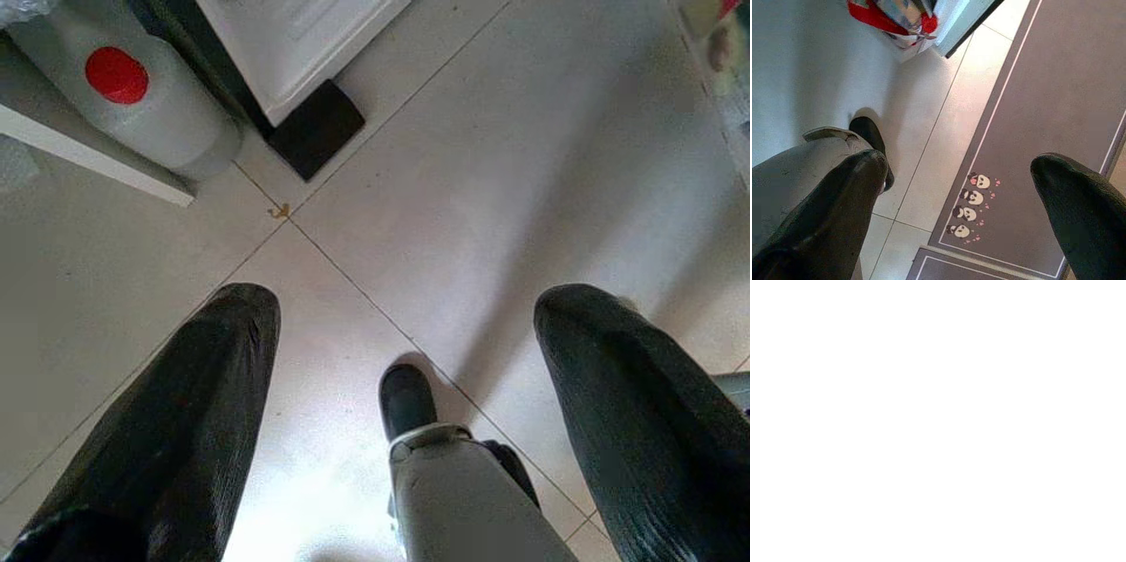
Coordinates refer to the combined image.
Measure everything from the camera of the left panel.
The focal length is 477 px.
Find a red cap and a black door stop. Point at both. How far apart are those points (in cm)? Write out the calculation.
Red cap: at (119, 76), depth ~ 37.5 cm
Black door stop: at (314, 128), depth ~ 58.0 cm
Offset in the image plane ~ 13.0 cm
Depth offset = 58.0 - 37.5 = 20.5 cm
Total distance = sqrt(offset in the image plane**2 + depth offset**2) = sqrt(13.0**2 + 20.5**2) = 24.3 cm
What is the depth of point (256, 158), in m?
0.620
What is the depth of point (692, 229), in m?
0.632
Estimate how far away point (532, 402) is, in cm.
62.6
